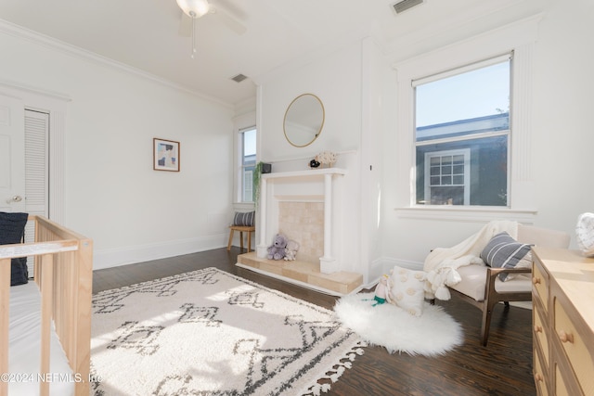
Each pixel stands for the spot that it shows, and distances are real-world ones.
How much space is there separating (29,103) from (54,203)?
120cm

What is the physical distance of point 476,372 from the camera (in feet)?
4.86

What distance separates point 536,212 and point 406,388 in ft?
7.02

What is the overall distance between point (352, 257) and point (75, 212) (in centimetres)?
359

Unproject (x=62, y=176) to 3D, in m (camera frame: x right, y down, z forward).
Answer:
(-2.94, -0.27, 3.21)

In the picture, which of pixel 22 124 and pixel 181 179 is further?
pixel 181 179

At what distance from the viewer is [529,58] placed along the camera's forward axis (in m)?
2.42

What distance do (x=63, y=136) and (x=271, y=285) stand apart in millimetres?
3198

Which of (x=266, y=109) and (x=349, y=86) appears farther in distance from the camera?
(x=266, y=109)

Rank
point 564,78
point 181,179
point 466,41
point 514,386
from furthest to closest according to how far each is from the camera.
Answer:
1. point 181,179
2. point 466,41
3. point 564,78
4. point 514,386

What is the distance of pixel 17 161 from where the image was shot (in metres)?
2.91

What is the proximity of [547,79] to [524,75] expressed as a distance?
0.17 m

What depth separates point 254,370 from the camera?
58.8 inches

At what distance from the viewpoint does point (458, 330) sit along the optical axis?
6.31 feet

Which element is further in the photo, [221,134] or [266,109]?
[221,134]

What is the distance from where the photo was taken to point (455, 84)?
9.59 feet

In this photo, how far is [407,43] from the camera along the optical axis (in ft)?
10.2

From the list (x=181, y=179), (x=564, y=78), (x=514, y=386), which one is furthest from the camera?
(x=181, y=179)

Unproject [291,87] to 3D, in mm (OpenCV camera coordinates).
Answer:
(-73, -1582, 3668)

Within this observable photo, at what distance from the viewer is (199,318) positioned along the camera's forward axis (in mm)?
2119

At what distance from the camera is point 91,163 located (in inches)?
137

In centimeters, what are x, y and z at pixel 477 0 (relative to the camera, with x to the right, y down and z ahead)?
(180, -197, 256)

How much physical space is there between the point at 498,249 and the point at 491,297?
41 cm
